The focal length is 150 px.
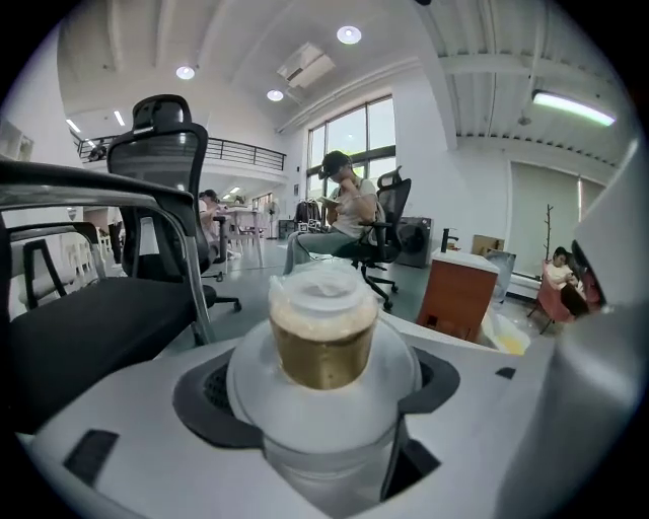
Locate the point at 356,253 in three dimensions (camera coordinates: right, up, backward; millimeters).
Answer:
(266, 45, -1151)

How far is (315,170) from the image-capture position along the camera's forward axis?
4942mm

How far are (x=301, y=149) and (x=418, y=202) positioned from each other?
177.99 inches

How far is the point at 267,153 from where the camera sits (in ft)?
16.711

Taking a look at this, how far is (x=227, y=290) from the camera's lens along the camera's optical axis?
1.234 m

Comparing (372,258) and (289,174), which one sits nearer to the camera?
(372,258)

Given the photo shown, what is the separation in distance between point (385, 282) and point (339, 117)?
5.419m

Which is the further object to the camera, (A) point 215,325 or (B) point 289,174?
(B) point 289,174

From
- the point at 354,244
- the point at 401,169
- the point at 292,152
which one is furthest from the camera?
the point at 292,152

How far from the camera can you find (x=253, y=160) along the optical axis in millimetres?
4828

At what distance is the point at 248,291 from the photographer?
1.259 meters

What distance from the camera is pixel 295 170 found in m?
5.339

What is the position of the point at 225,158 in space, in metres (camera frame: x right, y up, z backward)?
(-3.266, 3.464, -4.202)

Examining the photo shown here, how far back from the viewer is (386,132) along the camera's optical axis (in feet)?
10.093

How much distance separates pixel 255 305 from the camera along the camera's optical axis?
1051 mm

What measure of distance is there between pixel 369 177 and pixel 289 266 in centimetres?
375.7

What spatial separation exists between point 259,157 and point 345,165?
5.718m

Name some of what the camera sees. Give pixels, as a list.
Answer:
- clear cap [326,345]
